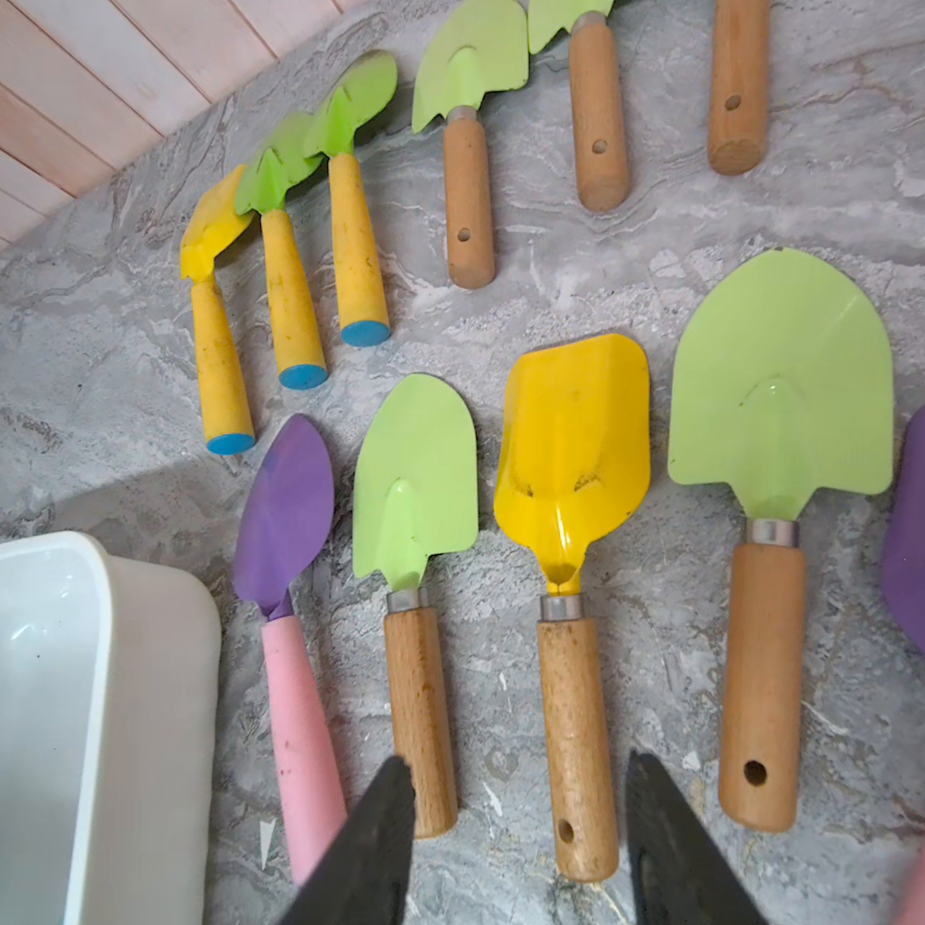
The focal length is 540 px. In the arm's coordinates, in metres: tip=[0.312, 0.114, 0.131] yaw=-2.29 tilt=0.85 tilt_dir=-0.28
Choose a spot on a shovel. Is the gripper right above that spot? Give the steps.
Shovel: at (784, 378)
Spot straight below the gripper: (669, 717)
Error right in the image ≈ 0.051 m
Error up in the image ≈ 0.110 m
Image right, in the arm's axes = (cos(yaw), sin(yaw)) = (cos(-2.29), sin(-2.29)) = (-0.659, -0.752)
Image up, in the arm's axes = (-sin(yaw), cos(yaw)) = (0.752, -0.659)
Move = error right × image right + error up × image up = 0.051 × (-0.659, -0.752) + 0.110 × (0.752, -0.659) = (0.049, -0.111) m
Goal = tip + move = (0.312, 0.114) + (0.049, -0.111) = (0.361, 0.003) m
Distance to move = √(0.049² + (-0.111)²) = 0.121 m
Lined up (within 0.02 m)? 0.121 ≥ 0.02, so no
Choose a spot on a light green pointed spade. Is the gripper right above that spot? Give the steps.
Light green pointed spade: at (418, 489)
Spot straight below the gripper: (669, 717)
Error right in the image ≈ -0.104 m
Error up in the image ≈ 0.087 m
Image right, in the arm's axes = (cos(yaw), sin(yaw)) = (cos(-2.29), sin(-2.29)) = (-0.659, -0.752)
Image up, in the arm's axes = (-sin(yaw), cos(yaw)) = (0.752, -0.659)
Move = error right × image right + error up × image up = -0.104 × (-0.659, -0.752) + 0.087 × (0.752, -0.659) = (0.134, 0.021) m
Goal = tip + move = (0.312, 0.114) + (0.134, 0.021) = (0.446, 0.135) m
Distance to move = √(0.134² + 0.021²) = 0.136 m
Lined up (within 0.02 m)? 0.136 ≥ 0.02, so no
